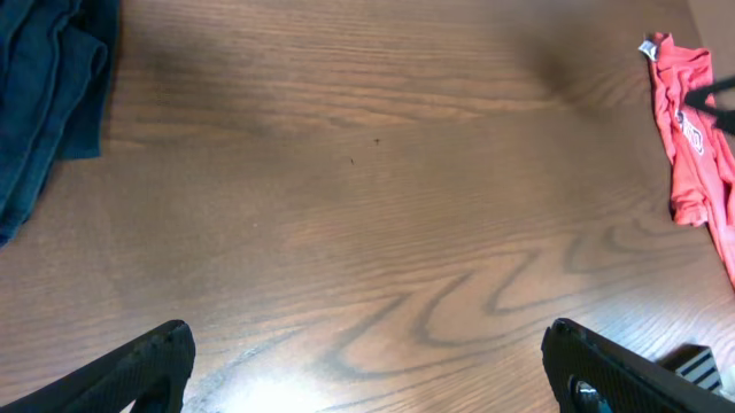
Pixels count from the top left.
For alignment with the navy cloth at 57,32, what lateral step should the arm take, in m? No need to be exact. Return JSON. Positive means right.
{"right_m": -0.21}
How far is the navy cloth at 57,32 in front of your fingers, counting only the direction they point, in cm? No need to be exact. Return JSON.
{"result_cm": 20}
